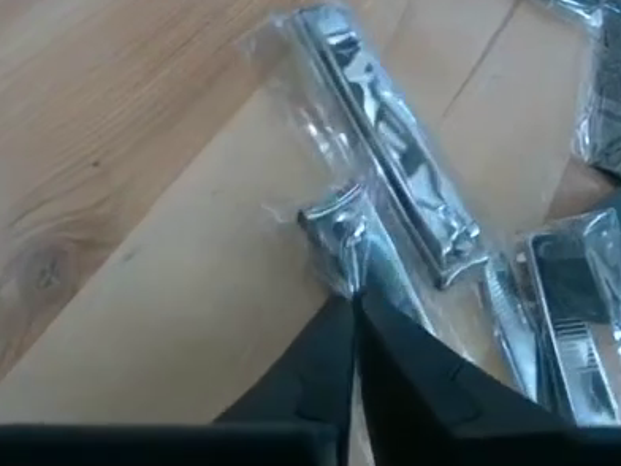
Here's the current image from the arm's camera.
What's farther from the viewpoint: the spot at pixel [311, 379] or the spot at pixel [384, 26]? the spot at pixel [384, 26]
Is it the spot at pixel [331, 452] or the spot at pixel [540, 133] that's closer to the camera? the spot at pixel [331, 452]
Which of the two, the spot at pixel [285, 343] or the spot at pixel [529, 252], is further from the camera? the spot at pixel [529, 252]
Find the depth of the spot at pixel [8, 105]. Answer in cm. 9.6 cm
